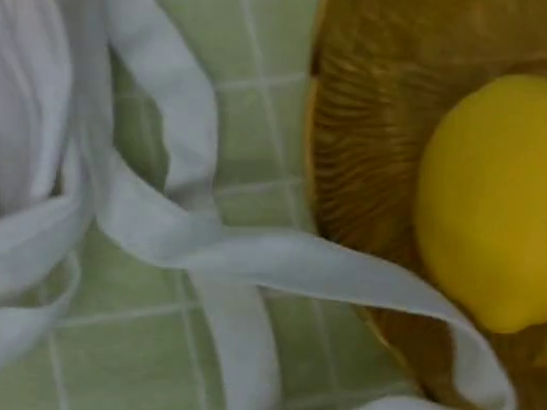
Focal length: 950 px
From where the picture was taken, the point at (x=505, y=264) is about 32.3 cm away.
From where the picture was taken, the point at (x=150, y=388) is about 32.0 cm away.
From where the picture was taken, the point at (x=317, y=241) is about 30.2 cm away.
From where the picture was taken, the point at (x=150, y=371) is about 32.2 cm away.
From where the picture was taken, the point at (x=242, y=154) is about 36.0 cm away.
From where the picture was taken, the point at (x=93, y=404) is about 31.1 cm away.
